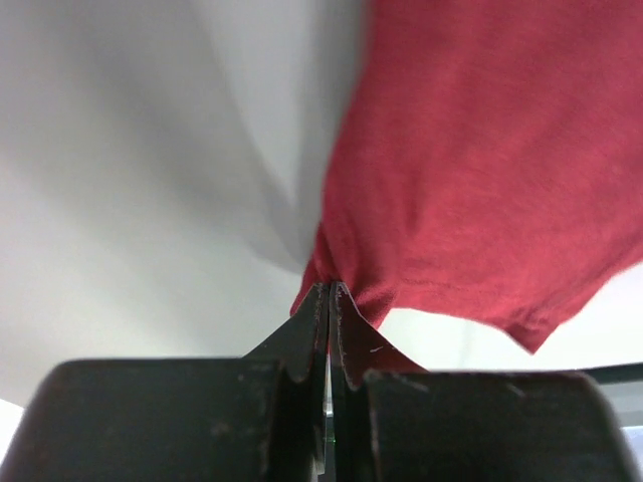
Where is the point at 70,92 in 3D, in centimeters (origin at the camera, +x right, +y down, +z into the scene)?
(-8.2, -4.8, 12.5)

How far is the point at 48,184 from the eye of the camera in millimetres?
153

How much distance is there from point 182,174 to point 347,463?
0.121 metres

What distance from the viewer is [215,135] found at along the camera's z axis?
138 mm

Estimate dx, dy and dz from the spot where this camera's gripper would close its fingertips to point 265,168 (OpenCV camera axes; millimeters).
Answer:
(-24, -47, 1)

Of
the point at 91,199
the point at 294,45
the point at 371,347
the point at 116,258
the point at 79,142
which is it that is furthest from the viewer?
the point at 116,258

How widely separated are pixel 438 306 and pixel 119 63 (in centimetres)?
18.1

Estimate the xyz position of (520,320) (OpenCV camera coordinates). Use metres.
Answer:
(0.112, 0.046, 0.226)

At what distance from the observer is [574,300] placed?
21.2cm

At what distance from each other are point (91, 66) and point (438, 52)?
10.6 centimetres

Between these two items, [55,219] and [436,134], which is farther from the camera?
[55,219]

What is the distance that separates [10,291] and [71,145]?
122 millimetres

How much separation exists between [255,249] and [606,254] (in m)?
0.166

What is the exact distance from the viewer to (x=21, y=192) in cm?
15.6

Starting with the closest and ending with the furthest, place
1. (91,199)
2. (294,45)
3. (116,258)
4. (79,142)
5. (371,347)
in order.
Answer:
(371,347) → (294,45) → (79,142) → (91,199) → (116,258)

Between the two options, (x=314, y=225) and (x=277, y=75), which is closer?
(x=277, y=75)

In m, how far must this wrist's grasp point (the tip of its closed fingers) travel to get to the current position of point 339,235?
0.031

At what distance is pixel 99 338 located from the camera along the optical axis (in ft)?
0.827

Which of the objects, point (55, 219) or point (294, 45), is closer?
point (294, 45)

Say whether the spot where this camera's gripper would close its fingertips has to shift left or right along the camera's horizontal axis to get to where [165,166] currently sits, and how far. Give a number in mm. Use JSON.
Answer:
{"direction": "left", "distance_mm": 62}

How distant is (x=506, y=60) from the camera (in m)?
0.124

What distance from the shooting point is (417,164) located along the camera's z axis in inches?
5.94

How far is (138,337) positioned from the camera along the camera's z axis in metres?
0.252

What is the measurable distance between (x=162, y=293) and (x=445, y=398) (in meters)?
0.208

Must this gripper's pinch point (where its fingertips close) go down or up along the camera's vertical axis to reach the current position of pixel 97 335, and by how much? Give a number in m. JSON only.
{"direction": "down", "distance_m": 0.041}

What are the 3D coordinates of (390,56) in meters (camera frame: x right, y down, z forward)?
(0.020, -0.057, 0.120)

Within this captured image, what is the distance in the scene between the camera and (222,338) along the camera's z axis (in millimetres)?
254
